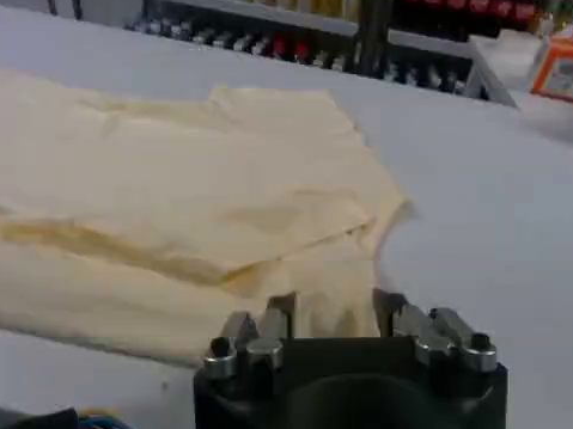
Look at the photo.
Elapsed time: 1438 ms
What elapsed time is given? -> 1438 ms
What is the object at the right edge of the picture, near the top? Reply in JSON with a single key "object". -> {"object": "orange and white box"}
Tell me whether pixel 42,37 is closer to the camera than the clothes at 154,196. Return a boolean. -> false
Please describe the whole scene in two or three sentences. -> A pale yellow piece of cloth, which looks like a garment, lies partly folded on a white or light grey surface. A dark gripper with metal parts reaches in from the bottom edge. Shelves with rows of bottles or similar items are in the blurry background.
